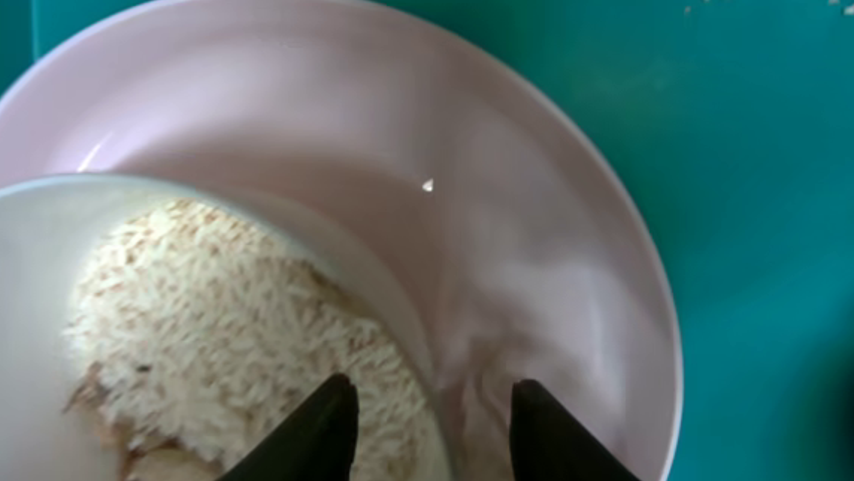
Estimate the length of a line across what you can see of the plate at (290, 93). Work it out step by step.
Actual span ~ 15.1 cm
Edges: (58, 49), (680, 343)
Apparent span = sqrt((680 - 58)**2 + (343 - 49)**2) = 688 px
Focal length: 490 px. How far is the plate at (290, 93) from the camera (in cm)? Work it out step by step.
Distance from the camera = focal length * actual span / apparent span = 490 * 15.1 / 688 = 10.8 cm
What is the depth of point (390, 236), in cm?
12.3
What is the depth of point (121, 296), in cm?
11.8
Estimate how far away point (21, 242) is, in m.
0.109
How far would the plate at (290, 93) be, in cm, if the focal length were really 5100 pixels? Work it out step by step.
Distance from the camera = focal length * actual span / apparent span = 5100 * 15.1 / 688 = 111.9 cm
